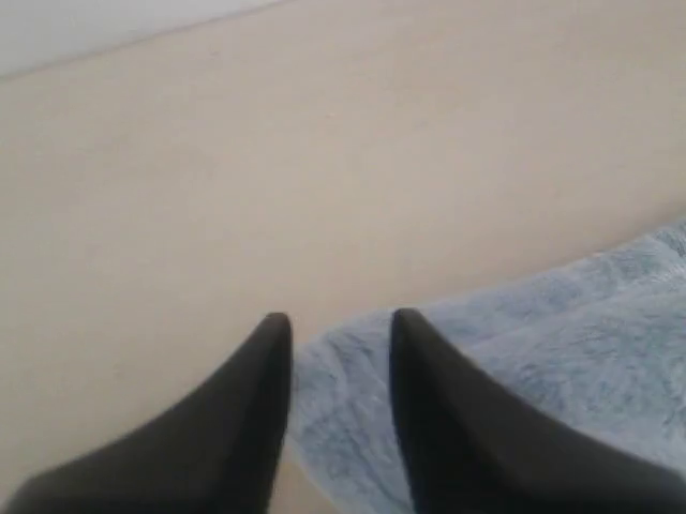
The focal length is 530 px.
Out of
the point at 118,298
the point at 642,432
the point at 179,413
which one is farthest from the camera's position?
the point at 118,298

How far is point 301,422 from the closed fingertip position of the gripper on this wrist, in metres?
0.100

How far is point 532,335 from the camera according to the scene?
0.216m

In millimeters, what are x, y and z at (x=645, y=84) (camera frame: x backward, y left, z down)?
(-265, -151, -74)

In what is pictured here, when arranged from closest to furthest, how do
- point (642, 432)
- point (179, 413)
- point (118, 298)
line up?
point (179, 413) < point (642, 432) < point (118, 298)

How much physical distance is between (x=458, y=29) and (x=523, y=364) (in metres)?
0.186

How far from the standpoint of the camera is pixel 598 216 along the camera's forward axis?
0.772ft

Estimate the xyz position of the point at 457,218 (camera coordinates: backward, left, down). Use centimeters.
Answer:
(-24.5, -5.4, -0.6)

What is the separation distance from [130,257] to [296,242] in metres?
0.082

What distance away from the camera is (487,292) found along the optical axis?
22.5 centimetres

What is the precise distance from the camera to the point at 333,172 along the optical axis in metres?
0.265

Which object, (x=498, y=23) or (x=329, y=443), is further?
(x=498, y=23)

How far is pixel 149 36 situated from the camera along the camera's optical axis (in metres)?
0.323

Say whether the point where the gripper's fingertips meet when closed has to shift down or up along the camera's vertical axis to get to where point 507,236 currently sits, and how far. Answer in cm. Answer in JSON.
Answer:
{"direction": "up", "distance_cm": 3.0}

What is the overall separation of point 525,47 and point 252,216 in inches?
6.72

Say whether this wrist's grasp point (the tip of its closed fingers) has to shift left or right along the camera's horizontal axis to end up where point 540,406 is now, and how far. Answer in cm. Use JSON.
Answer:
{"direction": "right", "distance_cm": 7.5}

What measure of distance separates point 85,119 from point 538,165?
0.246 meters

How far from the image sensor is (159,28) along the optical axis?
323 millimetres

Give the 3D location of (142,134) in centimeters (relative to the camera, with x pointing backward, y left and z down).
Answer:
(-29.1, 10.9, -5.4)

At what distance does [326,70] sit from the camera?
29.5 cm

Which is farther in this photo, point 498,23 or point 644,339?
point 498,23

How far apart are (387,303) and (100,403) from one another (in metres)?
0.131

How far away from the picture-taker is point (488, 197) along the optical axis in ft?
0.814

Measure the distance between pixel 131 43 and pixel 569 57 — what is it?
0.251 metres

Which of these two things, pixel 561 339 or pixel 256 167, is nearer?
pixel 561 339

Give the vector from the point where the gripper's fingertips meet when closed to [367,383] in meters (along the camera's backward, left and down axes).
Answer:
(-0.090, -0.009, 0.028)

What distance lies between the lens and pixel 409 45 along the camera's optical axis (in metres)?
0.295
